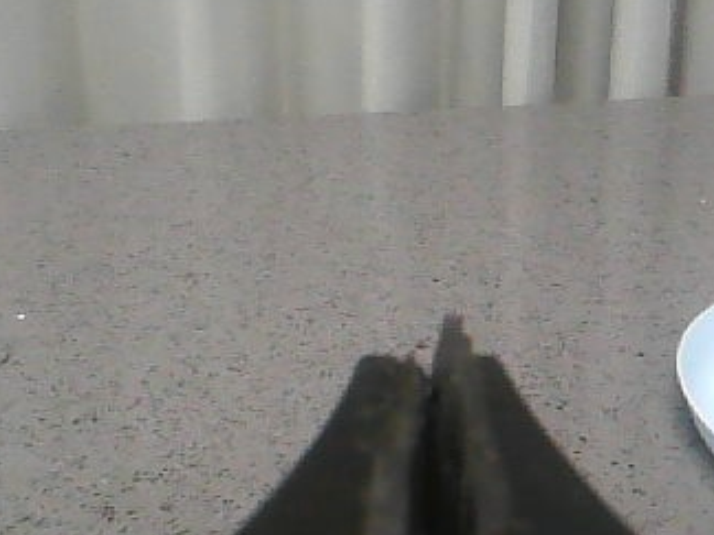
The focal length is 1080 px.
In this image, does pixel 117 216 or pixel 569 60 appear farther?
pixel 569 60

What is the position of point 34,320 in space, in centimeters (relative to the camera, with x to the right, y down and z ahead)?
(-15.0, 2.4, 52.3)

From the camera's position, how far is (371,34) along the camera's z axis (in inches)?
30.51

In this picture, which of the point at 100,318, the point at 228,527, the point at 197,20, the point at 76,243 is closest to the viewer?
the point at 228,527

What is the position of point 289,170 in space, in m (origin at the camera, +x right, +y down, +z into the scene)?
(-0.043, -0.062, 0.692)

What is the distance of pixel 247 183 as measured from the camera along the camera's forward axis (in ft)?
2.214

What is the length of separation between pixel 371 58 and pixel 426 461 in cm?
69.6

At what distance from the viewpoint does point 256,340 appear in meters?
0.499

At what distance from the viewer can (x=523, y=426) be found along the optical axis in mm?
103

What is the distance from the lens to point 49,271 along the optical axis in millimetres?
572

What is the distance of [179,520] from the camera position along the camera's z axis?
389 millimetres

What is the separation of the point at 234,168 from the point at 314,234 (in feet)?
0.395

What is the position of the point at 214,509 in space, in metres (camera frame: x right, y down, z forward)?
(-0.050, 0.085, 0.394)

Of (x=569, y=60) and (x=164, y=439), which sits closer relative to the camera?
(x=164, y=439)

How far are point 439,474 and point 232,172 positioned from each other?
1.949 feet

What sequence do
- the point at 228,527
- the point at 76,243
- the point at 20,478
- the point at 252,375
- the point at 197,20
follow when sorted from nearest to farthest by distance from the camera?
the point at 228,527 → the point at 20,478 → the point at 252,375 → the point at 76,243 → the point at 197,20

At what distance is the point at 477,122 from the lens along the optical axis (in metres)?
0.768

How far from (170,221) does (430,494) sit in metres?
0.528

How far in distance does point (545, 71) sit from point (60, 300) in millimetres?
422

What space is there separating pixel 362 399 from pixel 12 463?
34.4cm

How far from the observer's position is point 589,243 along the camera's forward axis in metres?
0.582

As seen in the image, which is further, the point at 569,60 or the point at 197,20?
the point at 569,60

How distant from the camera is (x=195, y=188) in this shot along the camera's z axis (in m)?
0.669
